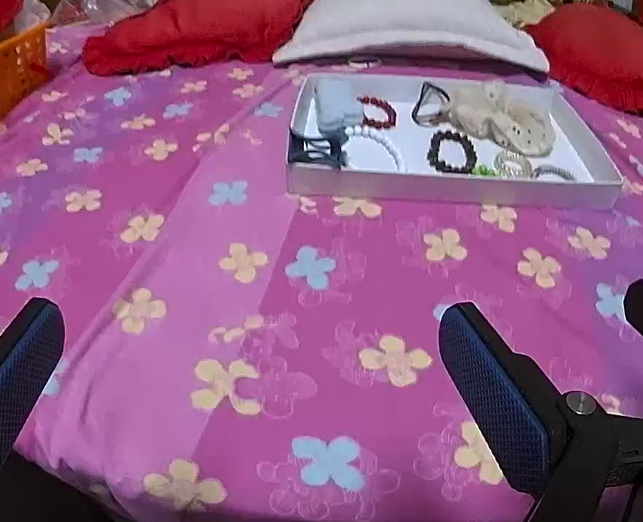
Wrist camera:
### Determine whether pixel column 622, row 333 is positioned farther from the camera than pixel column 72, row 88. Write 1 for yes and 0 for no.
0

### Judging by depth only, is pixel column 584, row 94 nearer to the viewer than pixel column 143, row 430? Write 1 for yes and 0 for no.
0

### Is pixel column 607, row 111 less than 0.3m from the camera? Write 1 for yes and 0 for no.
0

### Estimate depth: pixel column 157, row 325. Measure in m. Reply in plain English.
Measured from the camera, pixel column 157, row 325 is 0.299m away.

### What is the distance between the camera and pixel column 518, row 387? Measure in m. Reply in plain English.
In this image, the depth of pixel column 518, row 387 is roughly 0.084m.

